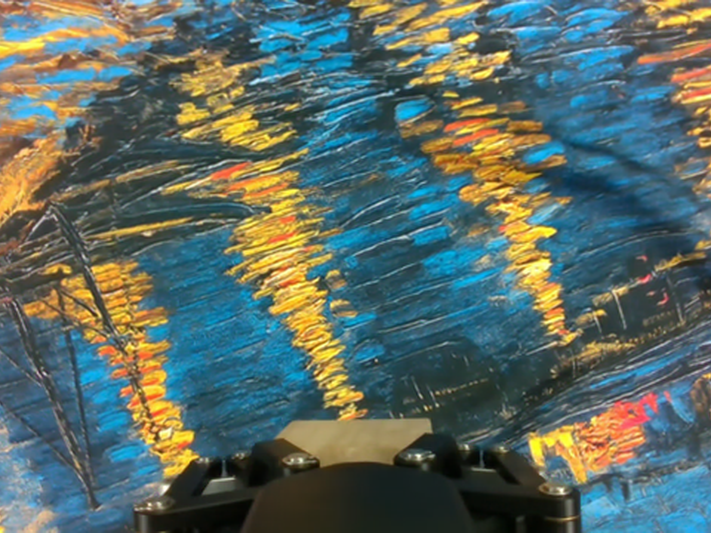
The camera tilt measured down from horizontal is 86 degrees.
